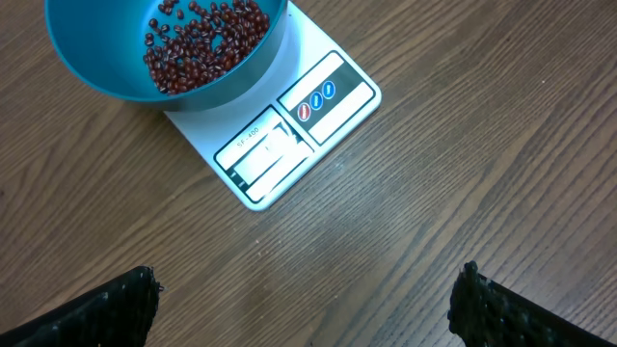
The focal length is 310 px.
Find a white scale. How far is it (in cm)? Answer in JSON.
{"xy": [264, 136], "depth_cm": 26.5}
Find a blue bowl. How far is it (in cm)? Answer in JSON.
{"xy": [97, 29], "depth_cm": 23.6}
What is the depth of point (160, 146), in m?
0.293
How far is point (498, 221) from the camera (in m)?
0.256
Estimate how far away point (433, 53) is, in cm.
28.7
